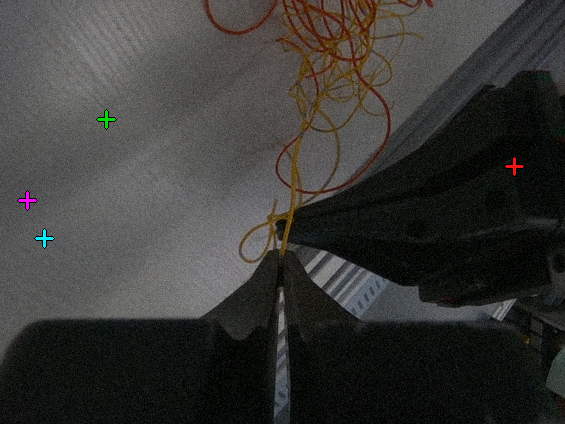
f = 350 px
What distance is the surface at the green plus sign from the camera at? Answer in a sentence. In this image, the depth of the surface at the green plus sign is roughly 7.5 inches.
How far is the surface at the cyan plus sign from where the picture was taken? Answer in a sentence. Measured from the camera, the surface at the cyan plus sign is 7.5 inches away.
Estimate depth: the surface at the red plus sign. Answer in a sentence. The surface at the red plus sign lies at roughly 4.4 inches from the camera.
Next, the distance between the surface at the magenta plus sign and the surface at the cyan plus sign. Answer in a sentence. The actual distance between the surface at the magenta plus sign and the surface at the cyan plus sign is close to 0.9 inches.
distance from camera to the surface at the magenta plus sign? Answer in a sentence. Seen from the camera, the surface at the magenta plus sign lies at a depth of 7.1 inches.
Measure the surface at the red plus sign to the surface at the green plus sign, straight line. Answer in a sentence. The distance of the surface at the red plus sign from the surface at the green plus sign is about 7.7 inches.
